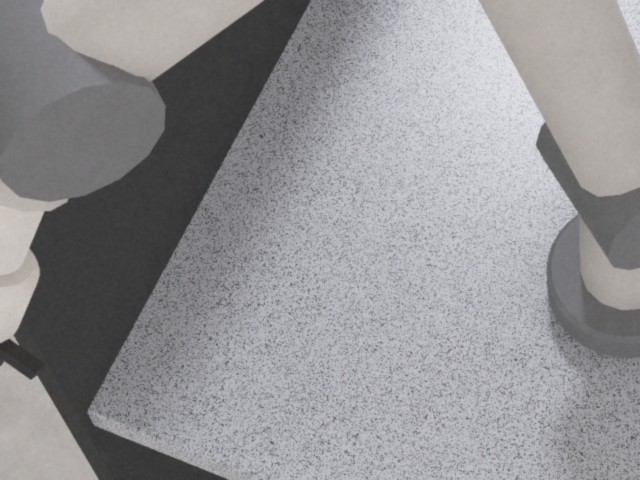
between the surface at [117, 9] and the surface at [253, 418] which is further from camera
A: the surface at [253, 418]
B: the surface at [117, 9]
A

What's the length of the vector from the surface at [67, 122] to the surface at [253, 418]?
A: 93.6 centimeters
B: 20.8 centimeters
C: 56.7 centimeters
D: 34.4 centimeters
C

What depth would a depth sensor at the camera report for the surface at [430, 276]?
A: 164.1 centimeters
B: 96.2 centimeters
A

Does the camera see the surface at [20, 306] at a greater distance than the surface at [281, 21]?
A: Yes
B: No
B

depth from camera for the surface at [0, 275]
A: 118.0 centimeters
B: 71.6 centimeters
A

